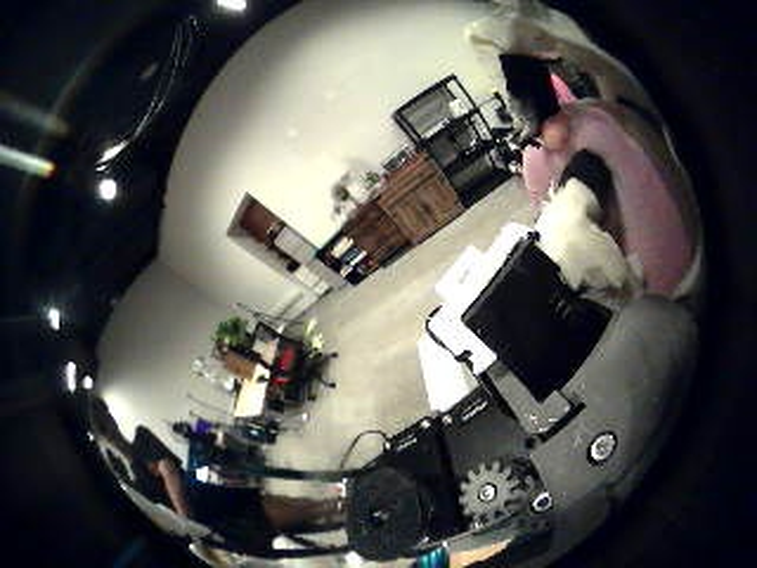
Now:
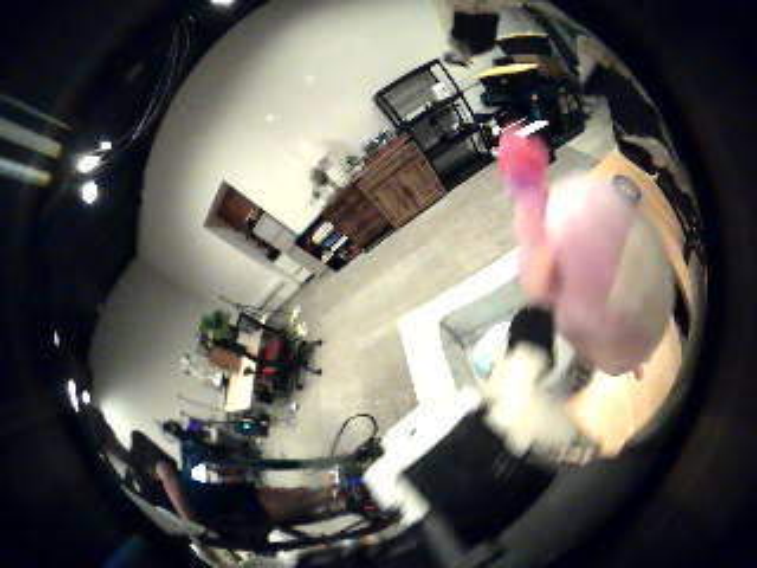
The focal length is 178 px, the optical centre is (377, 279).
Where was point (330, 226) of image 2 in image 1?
[349, 241]
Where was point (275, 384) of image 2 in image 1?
[287, 393]
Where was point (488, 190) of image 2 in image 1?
[507, 208]
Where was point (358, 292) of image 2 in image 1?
[375, 307]
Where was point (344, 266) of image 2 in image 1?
[362, 281]
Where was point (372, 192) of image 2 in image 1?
[391, 209]
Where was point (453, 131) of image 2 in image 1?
[470, 147]
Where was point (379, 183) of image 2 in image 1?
[398, 200]
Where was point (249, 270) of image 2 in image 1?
[268, 280]
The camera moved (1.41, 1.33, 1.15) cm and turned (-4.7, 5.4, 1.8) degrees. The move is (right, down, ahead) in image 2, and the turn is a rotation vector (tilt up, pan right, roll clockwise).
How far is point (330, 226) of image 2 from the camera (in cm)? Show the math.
Same point in image 1: (349, 241)
Lens distortion: small
Without the rotation = (349, 241) rotated by (4.7, -5.4, -1.8) degrees = (329, 226)
Shift in x = 329 - 330 = -1 px, too small to triangulate
Estimated depth: about 222.0 cm
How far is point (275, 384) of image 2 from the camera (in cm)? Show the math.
Same point in image 1: (287, 393)
Lens distortion: too large to triangulate
Estimated depth: about 203.8 cm
